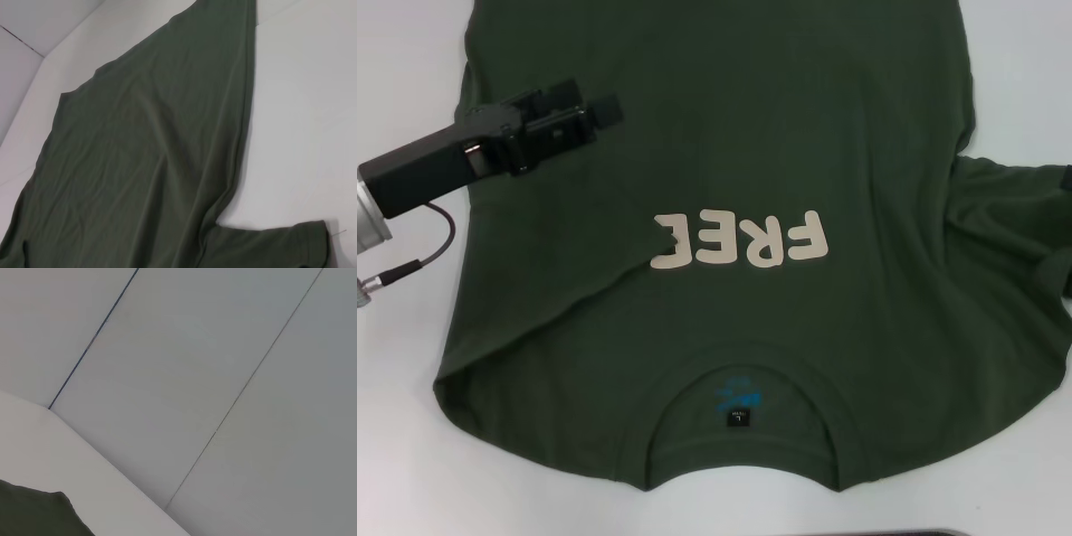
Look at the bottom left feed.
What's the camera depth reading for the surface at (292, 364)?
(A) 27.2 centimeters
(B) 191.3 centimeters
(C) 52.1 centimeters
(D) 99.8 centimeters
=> D
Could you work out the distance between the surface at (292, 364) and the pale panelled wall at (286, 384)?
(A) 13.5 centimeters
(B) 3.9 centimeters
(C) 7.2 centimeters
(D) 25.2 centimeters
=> B
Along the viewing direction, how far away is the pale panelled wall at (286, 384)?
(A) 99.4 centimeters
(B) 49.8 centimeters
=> A
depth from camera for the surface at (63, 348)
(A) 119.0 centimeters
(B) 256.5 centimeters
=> A
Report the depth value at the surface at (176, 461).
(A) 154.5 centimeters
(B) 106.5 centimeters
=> B
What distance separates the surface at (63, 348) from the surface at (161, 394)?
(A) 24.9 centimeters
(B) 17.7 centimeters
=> A
